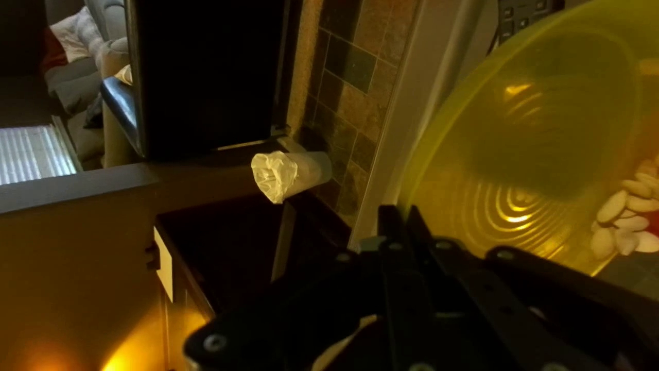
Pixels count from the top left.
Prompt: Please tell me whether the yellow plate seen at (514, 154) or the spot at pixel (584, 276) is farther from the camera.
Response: I'd go with the yellow plate seen at (514, 154).

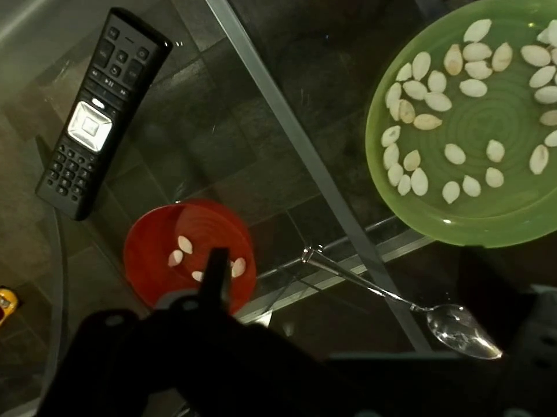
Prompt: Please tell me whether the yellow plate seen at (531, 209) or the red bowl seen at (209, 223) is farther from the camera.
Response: I'd go with the red bowl.

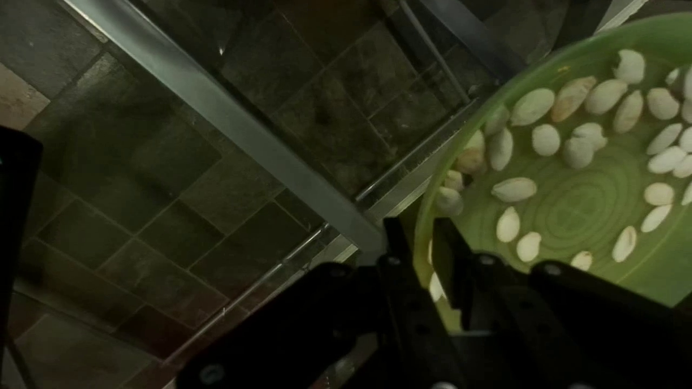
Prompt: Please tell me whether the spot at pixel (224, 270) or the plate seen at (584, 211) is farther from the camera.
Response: I'd go with the spot at pixel (224, 270).

